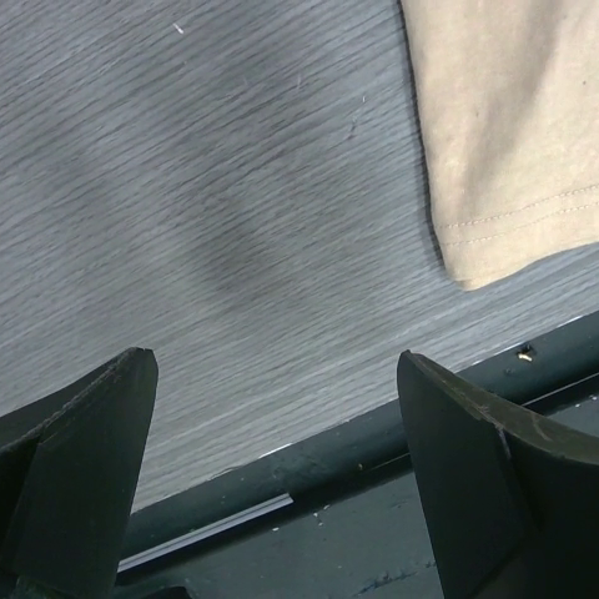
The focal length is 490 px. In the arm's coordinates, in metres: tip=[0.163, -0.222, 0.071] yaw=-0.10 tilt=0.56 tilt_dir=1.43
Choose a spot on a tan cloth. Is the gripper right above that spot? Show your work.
Tan cloth: at (553, 100)
Spot straight below the gripper: (273, 300)
Offset right in the picture ~ 0.099 m
Offset up in the picture ~ 0.078 m
Picture right, in the arm's axes = (cos(yaw), sin(yaw)) = (cos(-0.10), sin(-0.10)) = (0.995, -0.100)
Picture up, in the arm's axes = (-sin(yaw), cos(yaw)) = (0.100, 0.995)
Move = offset right * picture right + offset up * picture up = 0.099 * (0.995, -0.100) + 0.078 * (0.100, 0.995) = (0.106, 0.068) m
New position = tip + move = (0.163, -0.222) + (0.106, 0.068) = (0.269, -0.154) m
Distance to move = sqrt(0.106**2 + 0.068**2) = 0.126 m
Lined up (within 0.02 m)? 0.126 >= 0.02, so no
